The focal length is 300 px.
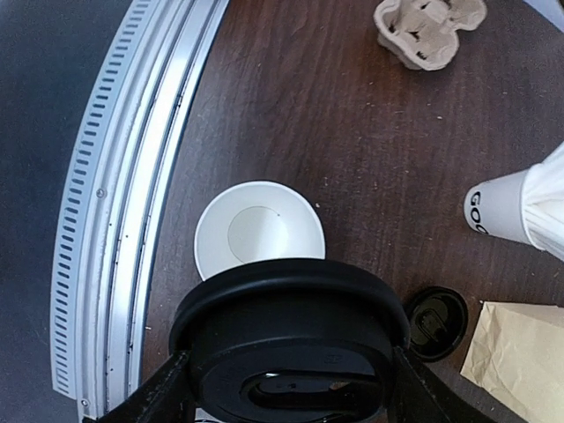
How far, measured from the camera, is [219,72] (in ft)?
0.988

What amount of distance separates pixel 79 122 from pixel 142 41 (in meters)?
0.121

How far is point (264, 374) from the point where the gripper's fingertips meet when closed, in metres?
0.019

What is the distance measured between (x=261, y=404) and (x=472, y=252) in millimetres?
352

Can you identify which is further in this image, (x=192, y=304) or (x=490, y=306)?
(x=490, y=306)

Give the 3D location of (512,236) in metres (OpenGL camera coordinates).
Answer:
(0.240, -0.029, -0.254)

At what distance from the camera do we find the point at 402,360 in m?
0.079

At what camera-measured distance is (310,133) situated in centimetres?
31.1

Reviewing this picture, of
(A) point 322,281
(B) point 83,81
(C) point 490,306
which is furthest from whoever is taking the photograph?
(C) point 490,306

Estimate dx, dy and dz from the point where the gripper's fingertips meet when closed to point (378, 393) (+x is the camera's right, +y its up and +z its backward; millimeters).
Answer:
(28, -5, 10)

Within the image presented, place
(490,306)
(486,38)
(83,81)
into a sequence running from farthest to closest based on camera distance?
(486,38) > (490,306) > (83,81)

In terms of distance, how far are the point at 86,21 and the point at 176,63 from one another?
0.540ft

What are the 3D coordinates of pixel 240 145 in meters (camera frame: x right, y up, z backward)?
(-0.048, 0.065, -0.303)

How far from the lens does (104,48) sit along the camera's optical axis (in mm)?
283

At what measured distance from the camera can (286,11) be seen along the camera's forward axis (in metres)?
0.311

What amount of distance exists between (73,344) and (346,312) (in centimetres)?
36.2

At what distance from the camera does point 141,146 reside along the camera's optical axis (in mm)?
290

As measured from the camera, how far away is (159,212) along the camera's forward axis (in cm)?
29.2

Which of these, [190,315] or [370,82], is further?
[370,82]

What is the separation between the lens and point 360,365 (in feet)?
0.255

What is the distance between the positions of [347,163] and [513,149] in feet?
0.888

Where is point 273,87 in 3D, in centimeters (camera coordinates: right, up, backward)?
(-1.4, 13.2, -30.8)

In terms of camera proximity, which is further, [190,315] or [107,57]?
[107,57]

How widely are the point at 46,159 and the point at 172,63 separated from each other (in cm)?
19.0

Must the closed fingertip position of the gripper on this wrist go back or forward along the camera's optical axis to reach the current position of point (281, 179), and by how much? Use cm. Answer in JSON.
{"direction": "forward", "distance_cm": 21.5}

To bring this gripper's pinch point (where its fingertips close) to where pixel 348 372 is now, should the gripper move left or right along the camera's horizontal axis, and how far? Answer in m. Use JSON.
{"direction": "right", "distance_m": 0.017}

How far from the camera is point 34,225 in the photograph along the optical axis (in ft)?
0.887
